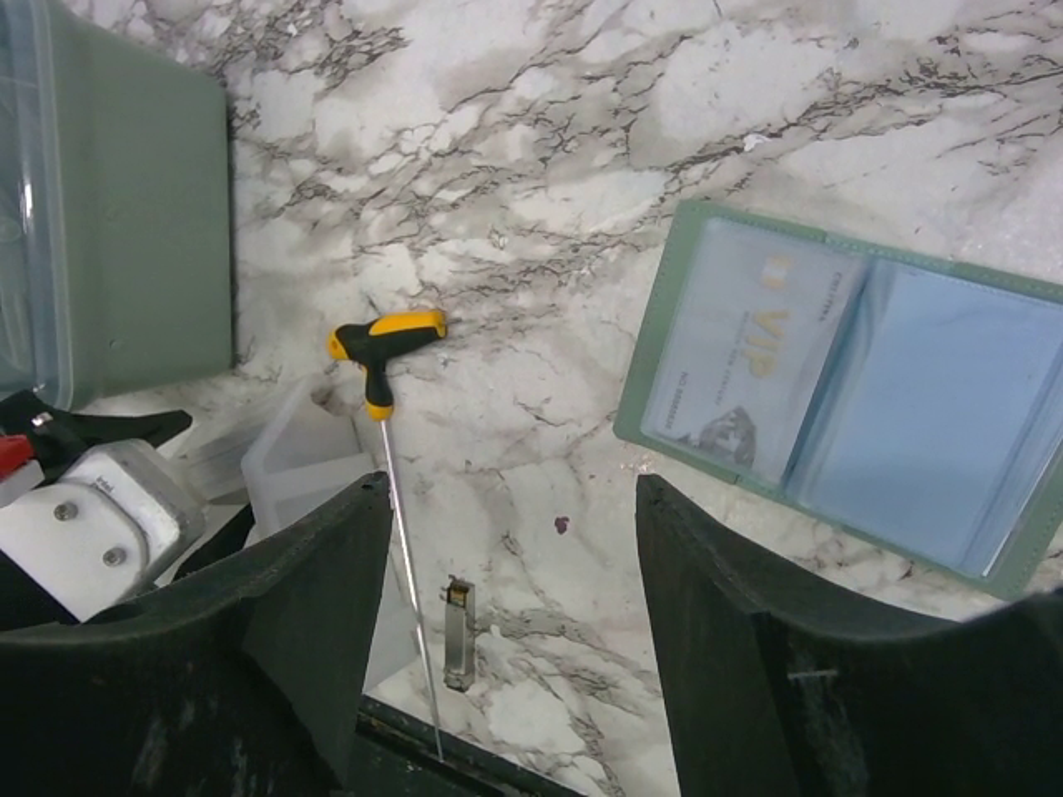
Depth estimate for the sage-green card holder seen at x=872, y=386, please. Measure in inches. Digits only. 9.4
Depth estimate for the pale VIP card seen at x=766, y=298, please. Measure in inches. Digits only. 9.7
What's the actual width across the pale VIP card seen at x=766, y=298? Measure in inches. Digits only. 2.4
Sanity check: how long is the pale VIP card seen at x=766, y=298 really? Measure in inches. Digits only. 3.6
